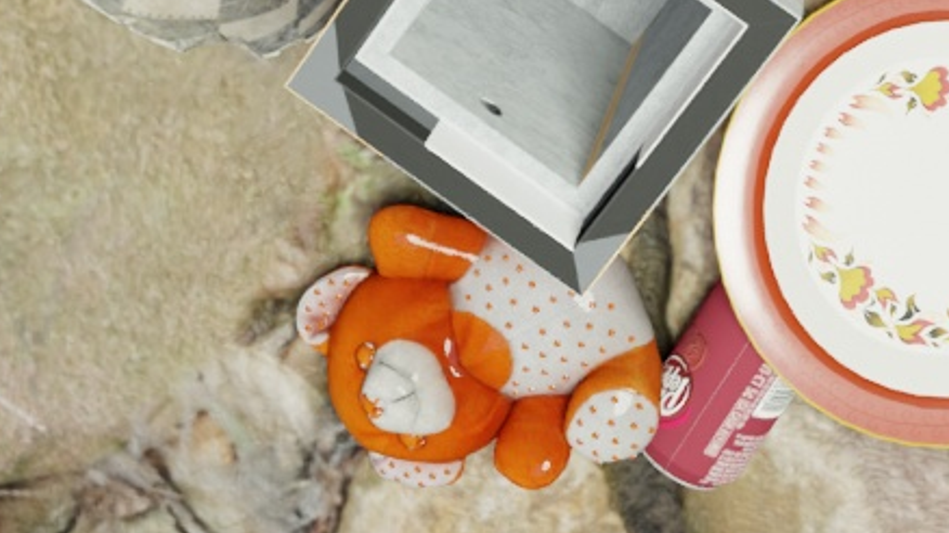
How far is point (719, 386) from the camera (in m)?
0.973
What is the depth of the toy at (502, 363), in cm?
100.6
